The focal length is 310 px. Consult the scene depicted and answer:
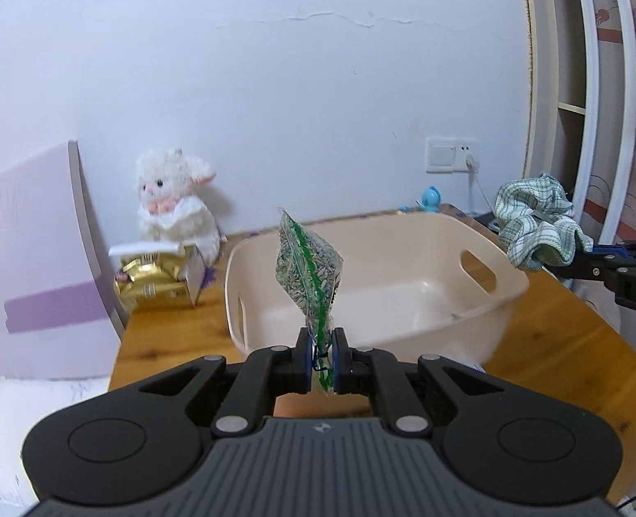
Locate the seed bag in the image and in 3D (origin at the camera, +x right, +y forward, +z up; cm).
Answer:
(307,266), at (-0.5, 13.2, -0.3)

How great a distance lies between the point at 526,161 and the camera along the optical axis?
757mm

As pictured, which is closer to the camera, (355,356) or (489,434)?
(489,434)

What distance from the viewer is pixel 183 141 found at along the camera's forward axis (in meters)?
0.535

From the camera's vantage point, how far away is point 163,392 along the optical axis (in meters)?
0.075

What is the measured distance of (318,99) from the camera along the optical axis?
0.563 meters

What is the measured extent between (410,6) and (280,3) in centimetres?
28.8

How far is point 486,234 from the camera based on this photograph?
0.590m

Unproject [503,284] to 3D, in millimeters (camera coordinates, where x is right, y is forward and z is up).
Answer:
(207, 297, -29)

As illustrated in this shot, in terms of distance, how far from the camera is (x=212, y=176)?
0.504 meters

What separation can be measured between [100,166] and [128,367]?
0.423 m

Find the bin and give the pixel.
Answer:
[503, 296]

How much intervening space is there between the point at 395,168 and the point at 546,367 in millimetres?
533

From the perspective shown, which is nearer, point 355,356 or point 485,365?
point 355,356

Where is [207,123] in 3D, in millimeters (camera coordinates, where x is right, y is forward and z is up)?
(-216, 532, 263)

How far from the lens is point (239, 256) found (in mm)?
347

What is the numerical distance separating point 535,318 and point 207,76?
2.284 feet

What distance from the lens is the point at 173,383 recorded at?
0.257 feet

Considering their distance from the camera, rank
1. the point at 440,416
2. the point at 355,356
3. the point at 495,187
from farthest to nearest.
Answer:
the point at 495,187, the point at 355,356, the point at 440,416
